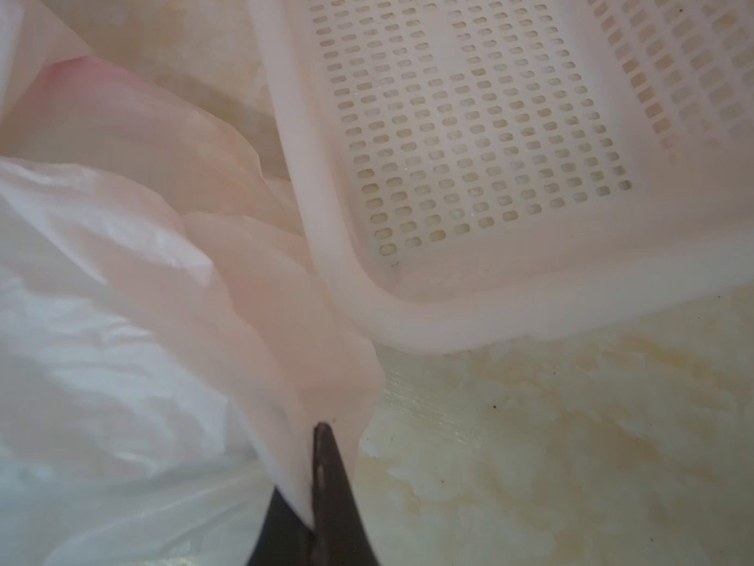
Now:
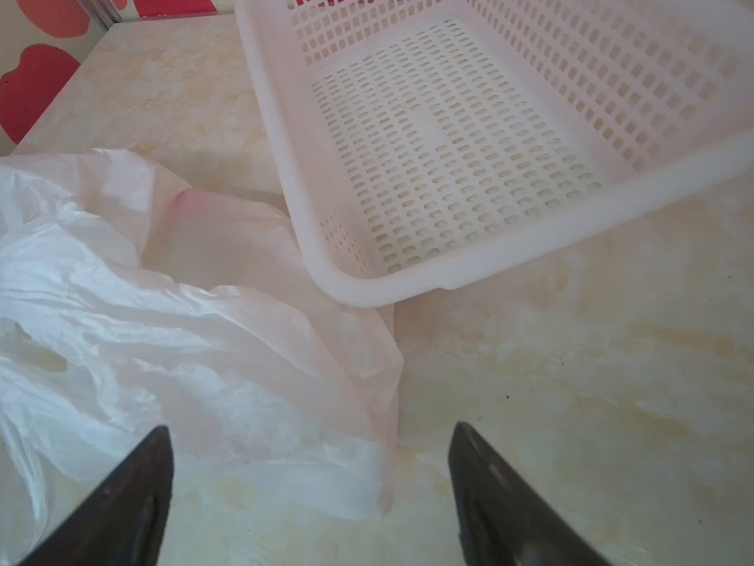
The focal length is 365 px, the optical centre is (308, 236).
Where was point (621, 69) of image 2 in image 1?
[711, 32]
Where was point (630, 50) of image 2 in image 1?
[738, 8]
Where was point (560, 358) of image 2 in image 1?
[553, 367]
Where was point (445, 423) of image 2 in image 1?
[424, 433]
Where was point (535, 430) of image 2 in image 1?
[518, 445]
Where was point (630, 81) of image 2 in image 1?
[717, 52]
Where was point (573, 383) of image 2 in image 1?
[562, 395]
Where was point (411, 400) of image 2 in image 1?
[388, 403]
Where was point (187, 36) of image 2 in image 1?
out of view
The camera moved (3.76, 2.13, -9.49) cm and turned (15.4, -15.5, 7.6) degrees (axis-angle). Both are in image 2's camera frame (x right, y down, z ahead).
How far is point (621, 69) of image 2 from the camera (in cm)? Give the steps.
In image 1: (711, 32)
Lens distortion: small, but non-square pixels can throw off triangulation
Depth ≈ 25.4 cm
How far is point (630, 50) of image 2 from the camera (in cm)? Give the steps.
In image 1: (738, 8)
Lens distortion: small, but non-square pixels can throw off triangulation
Depth ≈ 24.5 cm
